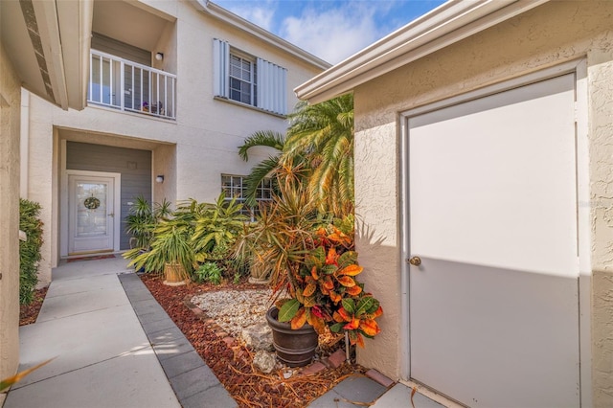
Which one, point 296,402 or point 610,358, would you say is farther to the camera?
point 296,402

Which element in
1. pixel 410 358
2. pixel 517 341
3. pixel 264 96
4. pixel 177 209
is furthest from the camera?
pixel 264 96

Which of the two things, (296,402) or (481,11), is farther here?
(296,402)

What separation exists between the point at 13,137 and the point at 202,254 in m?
3.98

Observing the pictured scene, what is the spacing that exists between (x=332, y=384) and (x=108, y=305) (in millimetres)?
3962

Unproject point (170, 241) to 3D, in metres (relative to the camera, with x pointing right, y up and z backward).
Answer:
(-3.02, -0.84, -6.19)

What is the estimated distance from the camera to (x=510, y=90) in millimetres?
2141

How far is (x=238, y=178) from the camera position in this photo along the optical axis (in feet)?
29.2

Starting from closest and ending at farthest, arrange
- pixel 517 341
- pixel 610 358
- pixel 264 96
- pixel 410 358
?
1. pixel 610 358
2. pixel 517 341
3. pixel 410 358
4. pixel 264 96

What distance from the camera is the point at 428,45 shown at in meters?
2.24

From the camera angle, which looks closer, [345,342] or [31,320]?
[345,342]

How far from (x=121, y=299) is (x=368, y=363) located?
4314 mm

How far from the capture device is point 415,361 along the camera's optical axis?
268 cm

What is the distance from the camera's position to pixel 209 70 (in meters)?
8.08

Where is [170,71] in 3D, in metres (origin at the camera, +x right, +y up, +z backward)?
(-3.83, 3.75, -7.86)

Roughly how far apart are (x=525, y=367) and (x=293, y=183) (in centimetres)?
260

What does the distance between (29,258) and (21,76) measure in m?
3.27

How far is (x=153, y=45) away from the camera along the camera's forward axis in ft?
29.7

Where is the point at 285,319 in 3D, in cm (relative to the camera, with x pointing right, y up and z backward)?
(-21, -116, -278)

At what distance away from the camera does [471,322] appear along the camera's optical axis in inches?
90.9

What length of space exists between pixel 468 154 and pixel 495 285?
1.08 metres

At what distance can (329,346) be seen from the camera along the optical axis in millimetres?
3379

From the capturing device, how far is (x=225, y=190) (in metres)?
8.62
